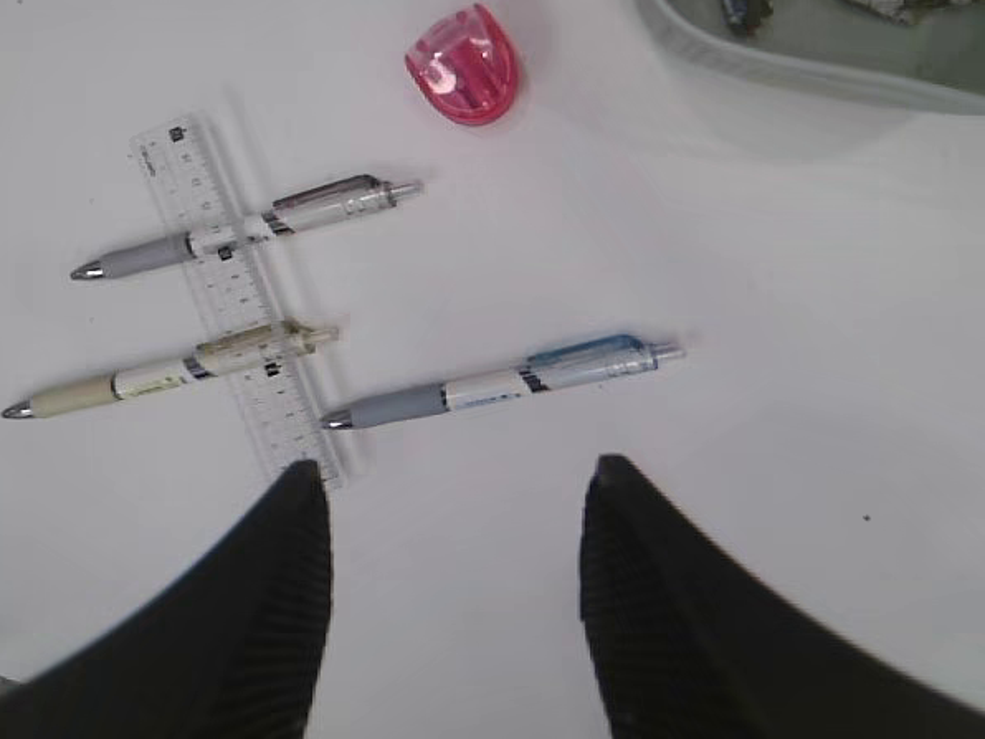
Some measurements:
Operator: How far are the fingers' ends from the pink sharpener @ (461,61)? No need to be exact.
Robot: approximately 218 millimetres
